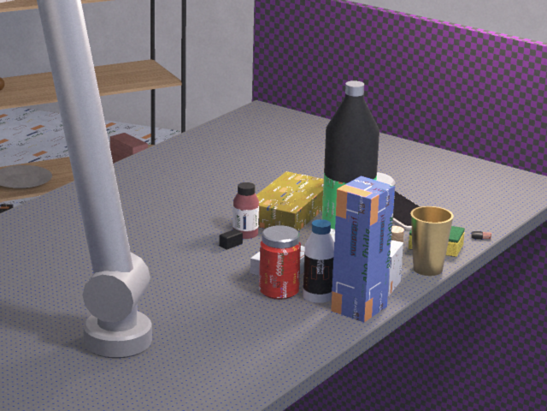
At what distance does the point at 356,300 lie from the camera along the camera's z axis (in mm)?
2385

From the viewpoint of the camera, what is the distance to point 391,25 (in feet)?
10.06

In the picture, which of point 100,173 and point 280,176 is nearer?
point 100,173

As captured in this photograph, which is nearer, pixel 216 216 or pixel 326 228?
pixel 326 228

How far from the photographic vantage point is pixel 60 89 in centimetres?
213.8

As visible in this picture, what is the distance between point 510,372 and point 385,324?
2.753 ft

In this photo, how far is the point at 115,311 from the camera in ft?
7.34

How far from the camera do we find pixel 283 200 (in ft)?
8.91

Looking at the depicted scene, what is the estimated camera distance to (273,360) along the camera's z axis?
2.27 metres

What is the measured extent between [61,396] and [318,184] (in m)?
0.80

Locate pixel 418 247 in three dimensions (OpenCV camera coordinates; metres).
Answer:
(0.239, 0.068, 2.533)

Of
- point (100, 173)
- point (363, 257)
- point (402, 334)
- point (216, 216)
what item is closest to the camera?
point (100, 173)

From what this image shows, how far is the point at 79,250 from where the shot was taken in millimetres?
2603

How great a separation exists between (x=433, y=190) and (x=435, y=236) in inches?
15.18

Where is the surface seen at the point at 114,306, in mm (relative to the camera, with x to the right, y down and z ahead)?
(-232, 148, 2236)

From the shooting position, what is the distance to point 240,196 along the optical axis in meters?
2.64

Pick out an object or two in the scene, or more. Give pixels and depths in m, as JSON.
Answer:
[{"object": "bottle", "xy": [319, 263], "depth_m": 2.421}, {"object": "block", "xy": [231, 239], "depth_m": 2.619}]

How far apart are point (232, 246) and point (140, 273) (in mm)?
383
